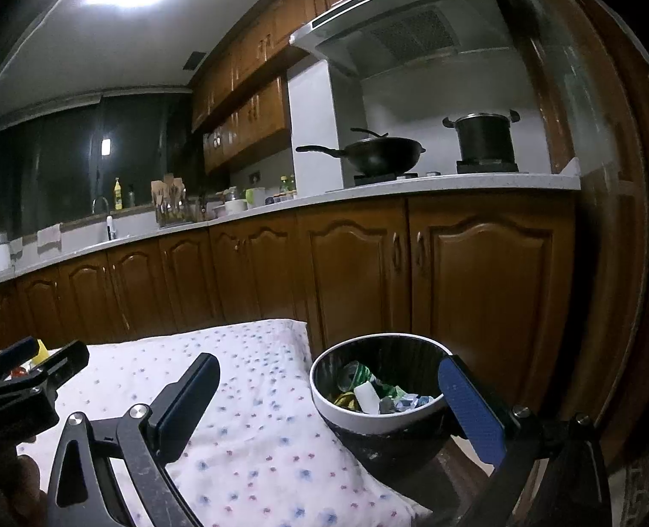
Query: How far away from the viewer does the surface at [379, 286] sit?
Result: The camera is 32 in from the surface at [379, 286].
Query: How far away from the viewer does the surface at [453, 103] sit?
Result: The camera is 38 in from the surface at [453, 103].
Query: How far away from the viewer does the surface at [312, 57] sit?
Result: The camera is 45 in from the surface at [312, 57].
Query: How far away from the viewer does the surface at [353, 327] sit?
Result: The camera is 36 in from the surface at [353, 327].
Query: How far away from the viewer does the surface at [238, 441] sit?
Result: The camera is 9 in from the surface at [238, 441].
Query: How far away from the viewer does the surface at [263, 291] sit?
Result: The camera is 51 in from the surface at [263, 291].
